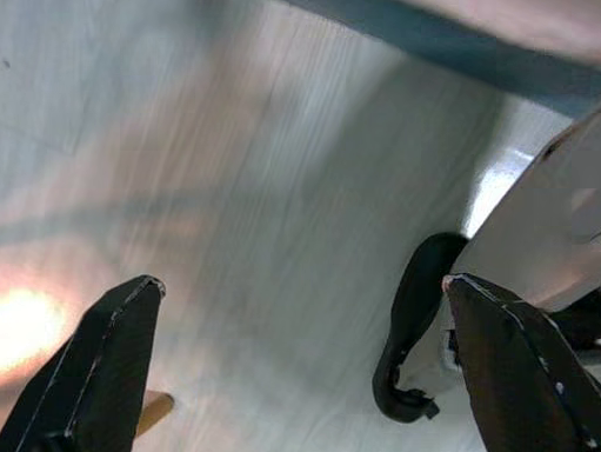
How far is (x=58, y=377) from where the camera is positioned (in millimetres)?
70

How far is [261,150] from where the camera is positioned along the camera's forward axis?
523 mm

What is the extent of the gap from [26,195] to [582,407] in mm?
624

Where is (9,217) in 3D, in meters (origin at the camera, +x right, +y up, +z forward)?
(-0.360, 0.011, 0.572)

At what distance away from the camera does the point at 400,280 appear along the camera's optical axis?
0.525 m

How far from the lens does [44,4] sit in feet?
1.732

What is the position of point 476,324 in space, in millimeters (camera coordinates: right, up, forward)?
(36, -20, 100)

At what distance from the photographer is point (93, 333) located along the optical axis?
0.255ft

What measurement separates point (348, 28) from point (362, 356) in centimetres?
34.9

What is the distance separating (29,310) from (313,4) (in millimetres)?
495

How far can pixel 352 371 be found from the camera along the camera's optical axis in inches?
21.28

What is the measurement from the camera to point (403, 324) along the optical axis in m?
0.496

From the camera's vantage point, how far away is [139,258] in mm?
557

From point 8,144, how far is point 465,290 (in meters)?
0.604

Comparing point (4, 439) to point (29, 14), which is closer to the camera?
point (4, 439)

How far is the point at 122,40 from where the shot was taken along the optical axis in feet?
1.719

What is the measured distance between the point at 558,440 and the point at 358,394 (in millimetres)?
499

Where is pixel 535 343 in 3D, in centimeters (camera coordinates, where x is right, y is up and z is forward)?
(3.8, -1.9, 7.9)

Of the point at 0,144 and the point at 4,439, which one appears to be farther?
the point at 0,144

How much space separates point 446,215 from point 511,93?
134 millimetres

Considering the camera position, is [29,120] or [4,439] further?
[29,120]
